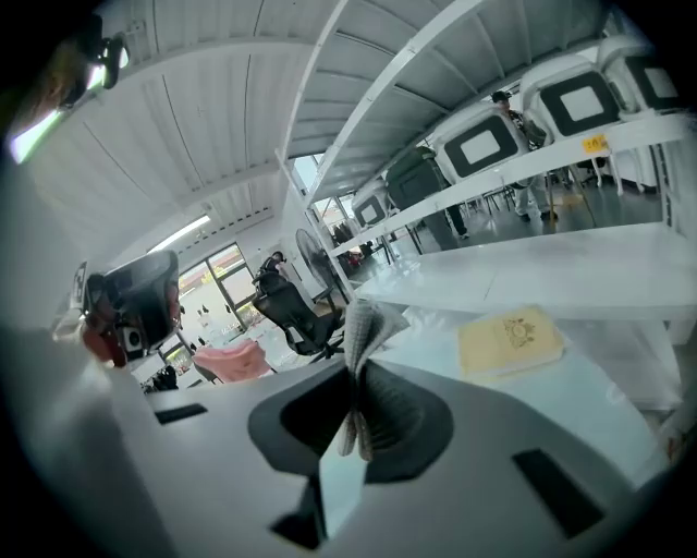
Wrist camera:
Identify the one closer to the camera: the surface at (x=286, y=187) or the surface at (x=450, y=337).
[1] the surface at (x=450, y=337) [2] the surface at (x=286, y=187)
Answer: 1
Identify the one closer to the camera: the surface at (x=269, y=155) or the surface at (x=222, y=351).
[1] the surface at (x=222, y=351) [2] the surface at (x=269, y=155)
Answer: 1
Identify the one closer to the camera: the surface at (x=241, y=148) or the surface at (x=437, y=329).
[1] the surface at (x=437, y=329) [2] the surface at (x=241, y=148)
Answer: 1
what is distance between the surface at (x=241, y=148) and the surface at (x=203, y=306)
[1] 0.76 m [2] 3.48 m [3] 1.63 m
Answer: 2
